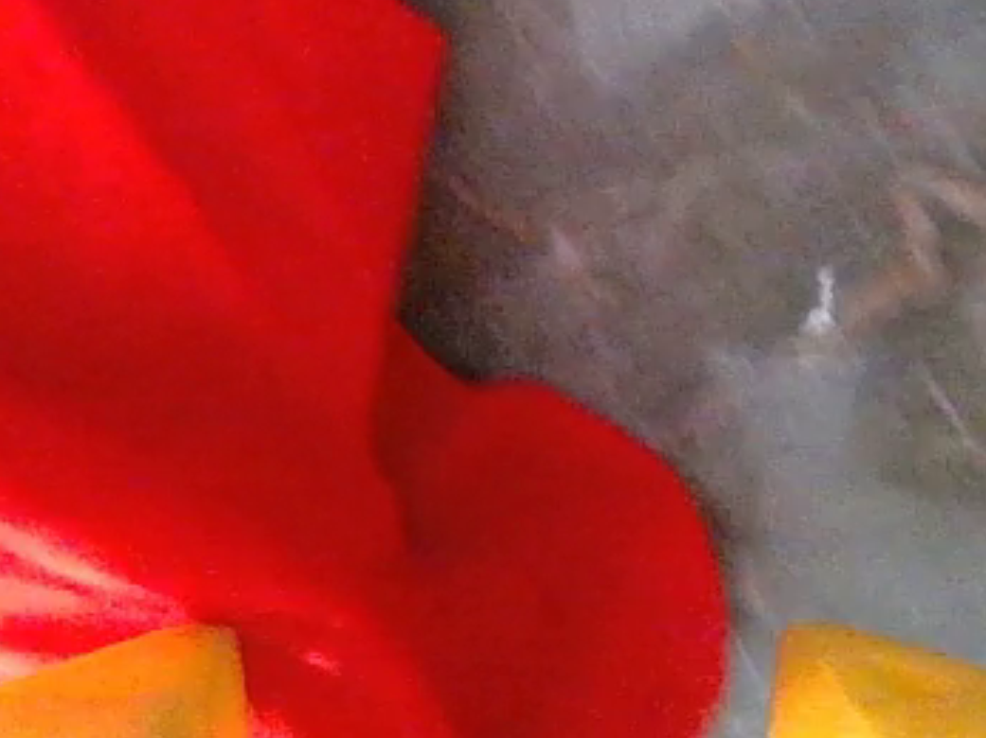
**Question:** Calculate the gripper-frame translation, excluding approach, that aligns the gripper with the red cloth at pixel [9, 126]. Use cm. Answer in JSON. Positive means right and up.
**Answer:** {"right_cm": -4, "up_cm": 4}

